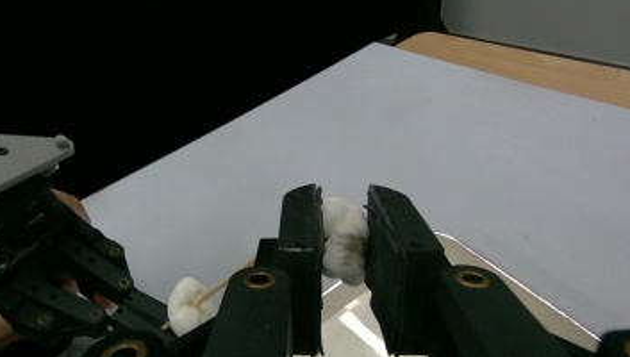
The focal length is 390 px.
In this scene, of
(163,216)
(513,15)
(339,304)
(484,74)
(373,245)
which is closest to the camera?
(373,245)

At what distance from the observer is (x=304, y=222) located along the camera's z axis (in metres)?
0.085

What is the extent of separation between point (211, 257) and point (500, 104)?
1.058 feet

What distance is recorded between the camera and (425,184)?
341 millimetres

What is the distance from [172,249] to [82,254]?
13.3 centimetres

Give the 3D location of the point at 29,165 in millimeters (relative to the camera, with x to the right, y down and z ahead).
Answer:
(-149, -7, 200)

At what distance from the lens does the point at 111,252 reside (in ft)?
0.808

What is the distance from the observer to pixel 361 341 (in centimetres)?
24.4

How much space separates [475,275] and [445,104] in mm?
385

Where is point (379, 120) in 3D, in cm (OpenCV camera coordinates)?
(7.2, -6.4, 43.7)

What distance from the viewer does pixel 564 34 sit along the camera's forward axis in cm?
108.4

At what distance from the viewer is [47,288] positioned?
0.686 feet

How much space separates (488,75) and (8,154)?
448 mm

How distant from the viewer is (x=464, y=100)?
0.422 metres

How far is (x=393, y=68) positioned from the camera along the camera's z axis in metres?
0.527

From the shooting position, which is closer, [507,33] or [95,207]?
[95,207]

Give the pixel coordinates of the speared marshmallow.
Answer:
[186,302]

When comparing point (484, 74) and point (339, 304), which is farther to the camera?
point (484, 74)
